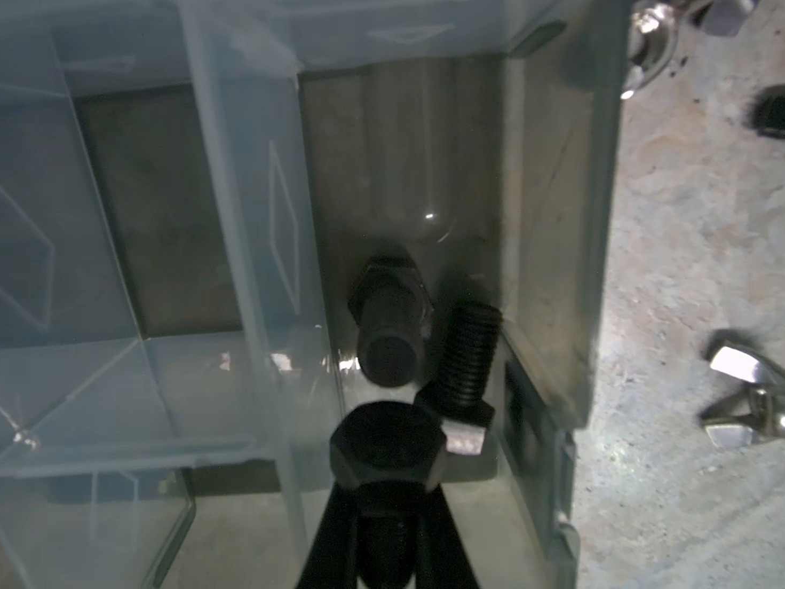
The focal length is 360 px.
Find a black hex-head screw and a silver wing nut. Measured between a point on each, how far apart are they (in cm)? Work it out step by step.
Black hex-head screw: at (387, 450), depth ≈ 7.8 cm
Silver wing nut: at (752, 402), depth ≈ 12.7 cm
Offset in the image plane ≈ 13.0 cm
Depth offset = 12.7 - 7.8 = 4.9 cm
Distance = √(offset in the image plane² + depth offset²) = √(13.0² + 4.9²) = 13.9 cm
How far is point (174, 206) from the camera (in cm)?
11.2
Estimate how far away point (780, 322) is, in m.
0.12
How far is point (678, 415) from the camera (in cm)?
13.4
